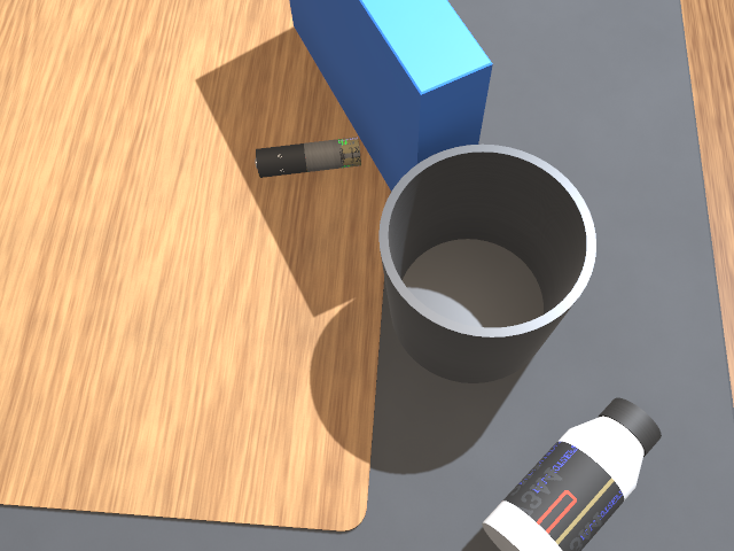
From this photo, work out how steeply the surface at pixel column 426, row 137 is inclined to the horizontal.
~90°
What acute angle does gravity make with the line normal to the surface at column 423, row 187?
~87°
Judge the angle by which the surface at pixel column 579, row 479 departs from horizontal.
~5°
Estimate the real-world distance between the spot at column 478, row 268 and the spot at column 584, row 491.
~145 mm
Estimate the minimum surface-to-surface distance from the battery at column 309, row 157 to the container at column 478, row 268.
~66 mm
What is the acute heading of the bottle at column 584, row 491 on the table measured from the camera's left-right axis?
~44°
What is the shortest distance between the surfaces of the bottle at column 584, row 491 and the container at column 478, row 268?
~42 mm
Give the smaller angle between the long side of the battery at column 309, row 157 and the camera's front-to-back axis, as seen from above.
~87°
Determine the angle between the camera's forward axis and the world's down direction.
~24°
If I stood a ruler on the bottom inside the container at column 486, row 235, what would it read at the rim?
~87 mm
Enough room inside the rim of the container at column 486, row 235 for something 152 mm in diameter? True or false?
false
